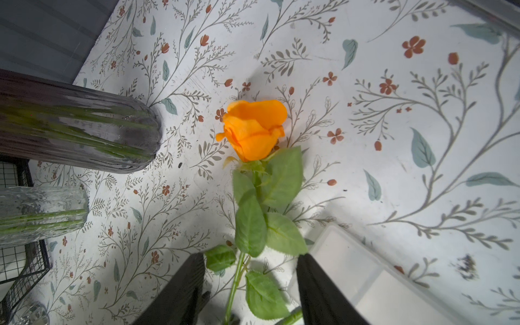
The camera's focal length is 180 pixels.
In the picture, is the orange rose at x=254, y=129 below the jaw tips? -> No.
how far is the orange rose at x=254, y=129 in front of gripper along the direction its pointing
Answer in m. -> 0.094m.
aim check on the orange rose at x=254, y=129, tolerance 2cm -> No.
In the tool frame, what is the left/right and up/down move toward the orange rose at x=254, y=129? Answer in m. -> 0.003m left / 0.037m up.
